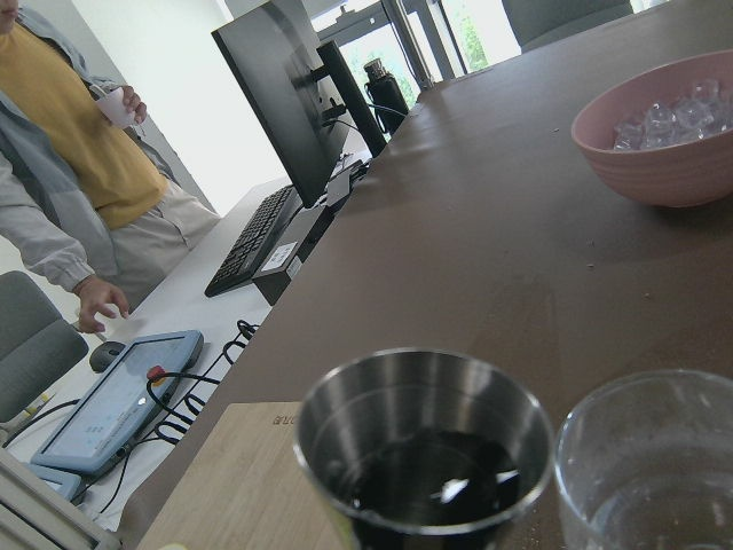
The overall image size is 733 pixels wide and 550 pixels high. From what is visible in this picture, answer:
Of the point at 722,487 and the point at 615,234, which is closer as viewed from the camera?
the point at 722,487

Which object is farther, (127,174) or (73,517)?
(127,174)

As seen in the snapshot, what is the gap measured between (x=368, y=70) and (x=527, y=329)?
3.096 feet

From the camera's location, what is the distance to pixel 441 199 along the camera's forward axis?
0.797m

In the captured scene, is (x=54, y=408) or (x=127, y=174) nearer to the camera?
(x=54, y=408)

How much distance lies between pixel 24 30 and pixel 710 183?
1.428 m

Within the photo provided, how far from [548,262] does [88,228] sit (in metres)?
1.190

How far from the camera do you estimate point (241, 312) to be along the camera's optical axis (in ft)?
3.413

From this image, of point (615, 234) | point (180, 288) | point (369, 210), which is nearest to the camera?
point (615, 234)

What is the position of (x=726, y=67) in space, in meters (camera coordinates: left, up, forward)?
(-0.373, 0.219, 0.548)

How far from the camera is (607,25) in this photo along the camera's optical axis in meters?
1.084

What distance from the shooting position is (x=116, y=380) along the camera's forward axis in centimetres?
100.1

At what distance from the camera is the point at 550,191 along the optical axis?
0.672 meters

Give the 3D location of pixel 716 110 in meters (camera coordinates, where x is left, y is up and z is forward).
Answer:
(-0.337, 0.162, 0.511)

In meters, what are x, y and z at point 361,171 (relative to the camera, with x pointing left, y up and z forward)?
(0.013, 0.244, 1.215)

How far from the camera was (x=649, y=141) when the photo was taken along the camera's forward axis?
0.526m

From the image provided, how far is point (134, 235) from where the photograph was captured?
145.1cm

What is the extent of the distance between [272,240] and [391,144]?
0.349 m

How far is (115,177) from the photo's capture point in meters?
1.393

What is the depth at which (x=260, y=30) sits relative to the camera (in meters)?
0.926

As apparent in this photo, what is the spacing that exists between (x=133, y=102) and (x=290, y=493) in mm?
1208

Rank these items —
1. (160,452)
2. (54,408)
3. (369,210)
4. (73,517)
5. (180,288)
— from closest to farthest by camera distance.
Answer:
(73,517), (160,452), (369,210), (54,408), (180,288)

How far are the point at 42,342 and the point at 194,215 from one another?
35.44 inches
